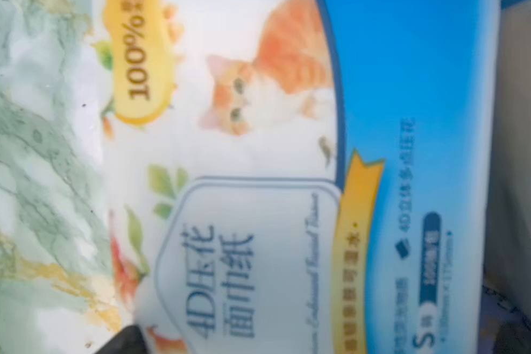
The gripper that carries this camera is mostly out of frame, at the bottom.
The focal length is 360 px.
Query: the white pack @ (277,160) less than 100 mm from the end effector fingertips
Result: Yes.
